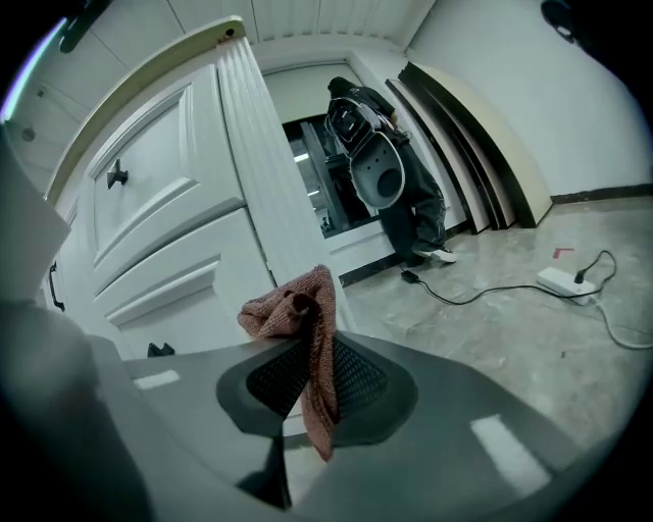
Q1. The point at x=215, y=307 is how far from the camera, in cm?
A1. 11.4 centimetres

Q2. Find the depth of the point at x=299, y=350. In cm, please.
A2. 8.7 centimetres

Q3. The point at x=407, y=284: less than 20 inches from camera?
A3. no

